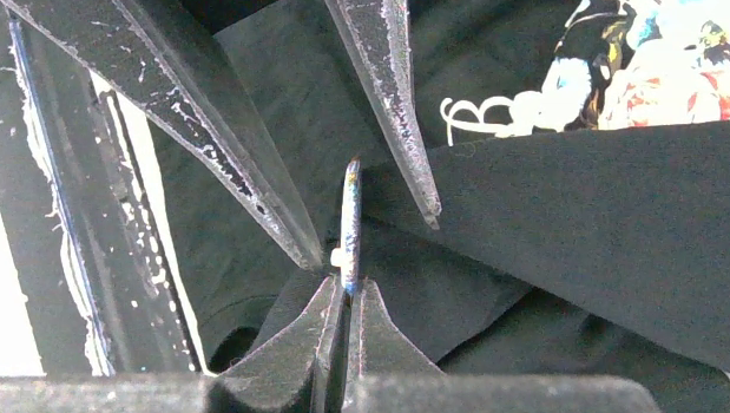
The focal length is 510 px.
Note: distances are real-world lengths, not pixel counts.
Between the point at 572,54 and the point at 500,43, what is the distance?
43 millimetres

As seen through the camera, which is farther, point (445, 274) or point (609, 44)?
point (609, 44)

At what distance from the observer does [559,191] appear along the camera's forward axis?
20.9 cm

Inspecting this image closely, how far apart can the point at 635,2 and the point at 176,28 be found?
235 millimetres

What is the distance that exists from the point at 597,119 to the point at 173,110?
218 mm

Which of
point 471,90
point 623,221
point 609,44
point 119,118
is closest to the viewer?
point 623,221

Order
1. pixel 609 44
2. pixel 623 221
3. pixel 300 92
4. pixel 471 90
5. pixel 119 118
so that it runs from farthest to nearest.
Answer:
pixel 119 118, pixel 300 92, pixel 471 90, pixel 609 44, pixel 623 221

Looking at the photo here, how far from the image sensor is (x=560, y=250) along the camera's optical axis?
212 millimetres

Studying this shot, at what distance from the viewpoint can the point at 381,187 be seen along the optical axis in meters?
0.19

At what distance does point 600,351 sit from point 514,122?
12.4 cm

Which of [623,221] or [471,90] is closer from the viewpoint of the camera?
[623,221]

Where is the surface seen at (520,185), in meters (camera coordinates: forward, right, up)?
(0.210, 0.064, 0.008)

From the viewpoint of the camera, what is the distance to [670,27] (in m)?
0.26

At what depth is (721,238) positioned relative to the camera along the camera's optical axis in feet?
0.68

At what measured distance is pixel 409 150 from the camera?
0.392 feet

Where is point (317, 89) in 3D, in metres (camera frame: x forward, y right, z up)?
(0.309, -0.028, 0.070)

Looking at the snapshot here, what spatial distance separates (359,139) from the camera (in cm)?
29.8

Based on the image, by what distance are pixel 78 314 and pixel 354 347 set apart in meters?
0.33

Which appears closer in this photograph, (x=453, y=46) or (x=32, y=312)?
(x=453, y=46)

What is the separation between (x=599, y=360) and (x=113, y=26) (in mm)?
235

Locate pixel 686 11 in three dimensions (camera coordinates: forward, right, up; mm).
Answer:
(256, 161, 97)

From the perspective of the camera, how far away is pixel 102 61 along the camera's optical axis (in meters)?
0.10

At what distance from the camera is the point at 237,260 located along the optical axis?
0.31 m
